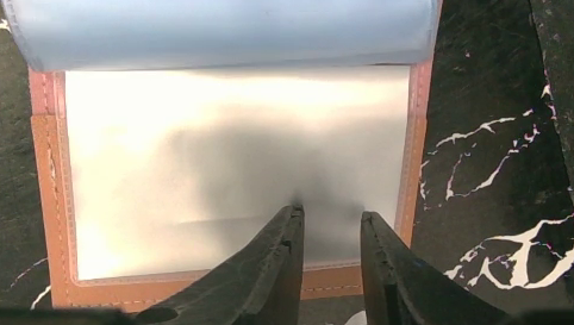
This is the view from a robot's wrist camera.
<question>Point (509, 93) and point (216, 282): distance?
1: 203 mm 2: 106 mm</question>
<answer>2</answer>
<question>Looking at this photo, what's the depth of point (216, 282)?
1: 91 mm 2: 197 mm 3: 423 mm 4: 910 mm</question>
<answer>1</answer>
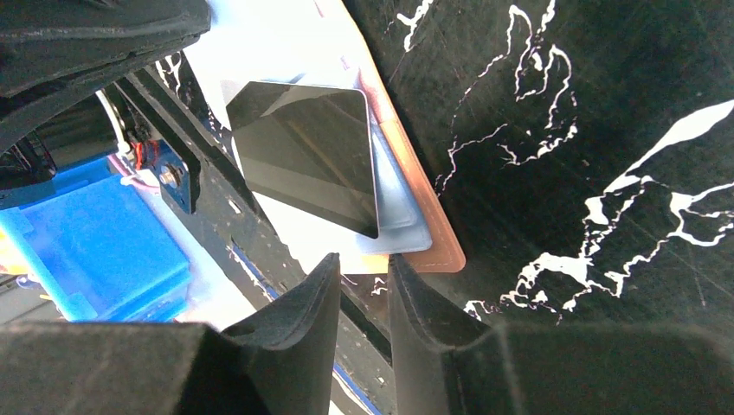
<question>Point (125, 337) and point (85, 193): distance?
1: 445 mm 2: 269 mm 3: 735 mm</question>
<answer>1</answer>
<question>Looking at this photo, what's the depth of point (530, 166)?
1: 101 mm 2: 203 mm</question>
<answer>1</answer>
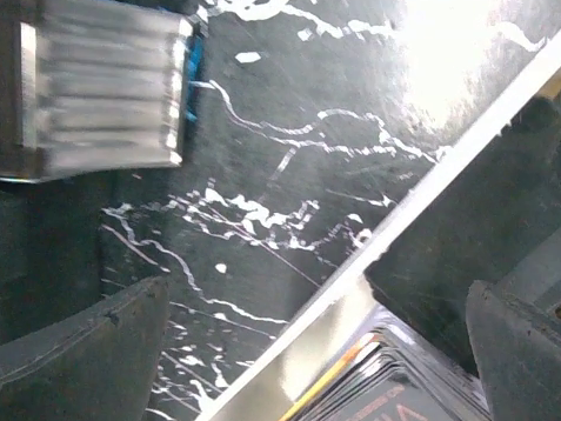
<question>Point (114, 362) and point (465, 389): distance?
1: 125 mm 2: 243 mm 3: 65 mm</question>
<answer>1</answer>
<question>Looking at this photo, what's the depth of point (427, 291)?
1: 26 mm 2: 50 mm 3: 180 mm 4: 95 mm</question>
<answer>3</answer>
